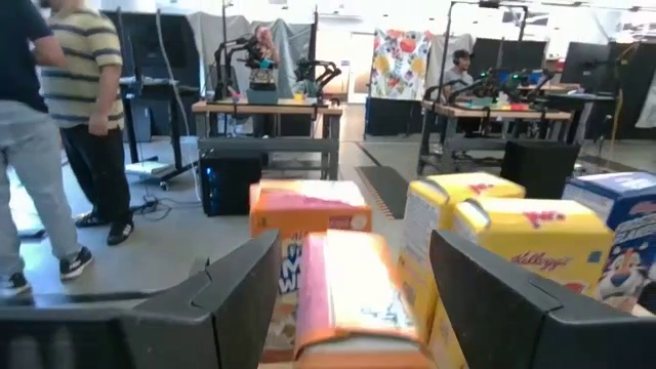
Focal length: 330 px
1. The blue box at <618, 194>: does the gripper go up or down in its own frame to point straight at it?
Down.
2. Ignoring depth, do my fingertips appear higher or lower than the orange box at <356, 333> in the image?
Higher.
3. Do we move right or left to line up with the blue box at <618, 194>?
Right.
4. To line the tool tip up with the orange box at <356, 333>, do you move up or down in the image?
Down.
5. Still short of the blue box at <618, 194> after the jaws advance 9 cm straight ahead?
Yes.
